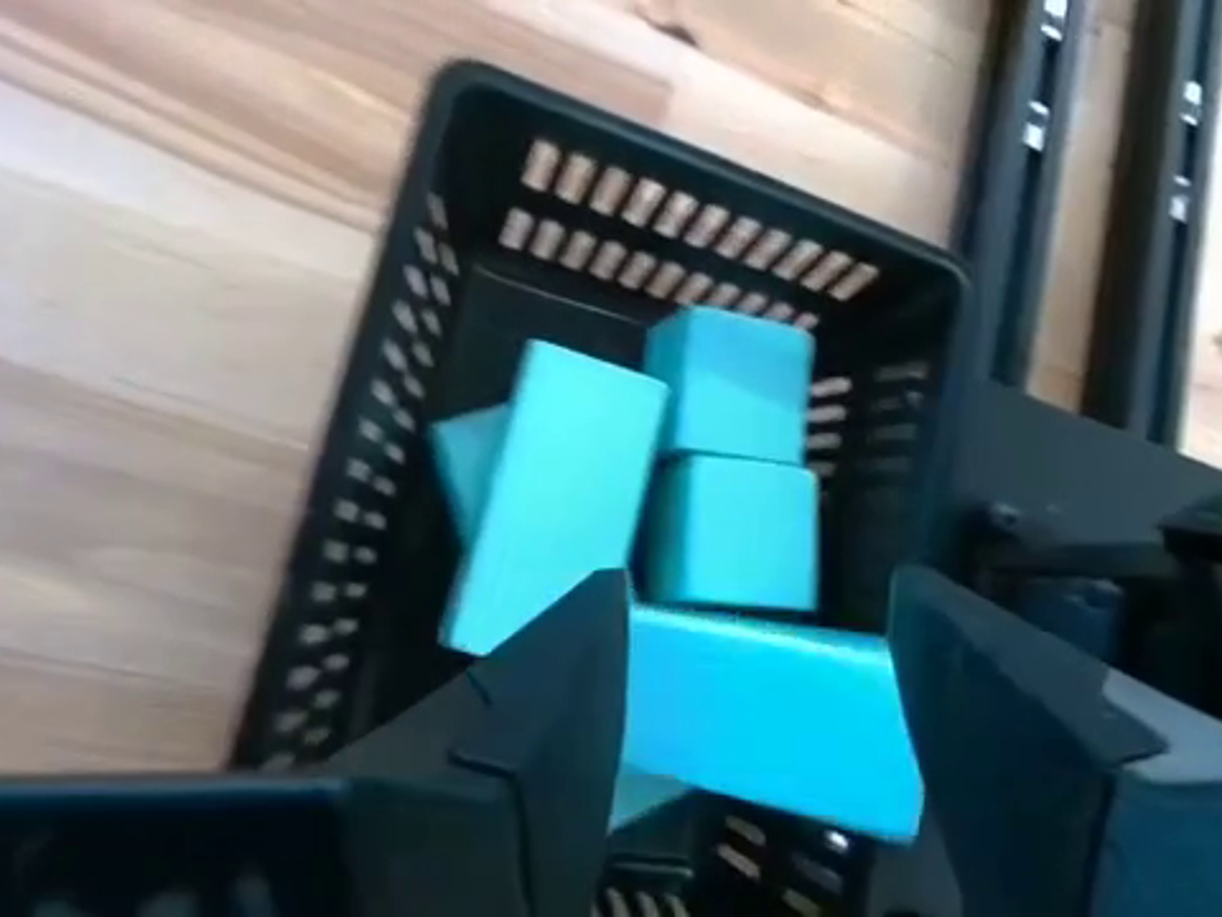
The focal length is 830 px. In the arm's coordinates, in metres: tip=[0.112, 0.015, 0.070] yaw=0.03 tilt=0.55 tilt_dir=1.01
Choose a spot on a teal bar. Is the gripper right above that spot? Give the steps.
Teal bar: pixel (767, 714)
Going straight down, the gripper lands at: (664, 582)
Error right in the image ≈ 0.012 m
Error up in the image ≈ -0.020 m
Image right, in the arm's axes = (cos(yaw), sin(yaw)) = (cos(0.03), sin(0.03)) = (1.000, 0.030)
Image up, in the arm's axes = (-sin(yaw), cos(yaw)) = (-0.030, 1.000)
Move = error right × image right + error up × image up = 0.012 × (1.000, 0.030) + (-0.020) × (-0.030, 1.000) = (0.013, -0.020) m
Target = tip + move = (0.112, 0.015) + (0.013, -0.020) = (0.125, -0.005) m
Length of the move = √(0.013² + (-0.020)²) = 0.024 m
Lined up (within 0.02 m)? 0.024 ≥ 0.02, so no
